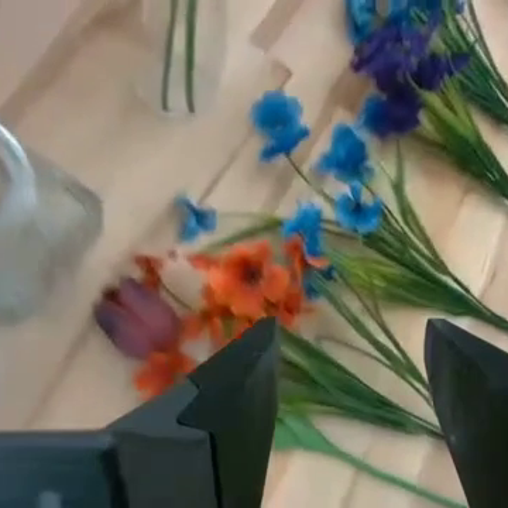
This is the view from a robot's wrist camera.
Question: Determine if the end effector, advanced 20 cm along its pointing direction, would still be short of the vase at (x=185, y=23).
Answer: yes

Question: what's the in-plane offset to the vase at (x=185, y=23) from the tool tip's line
[cm] Tell me briefly.
Answer: 10.4 cm left and 10.3 cm up, then it's aligned.

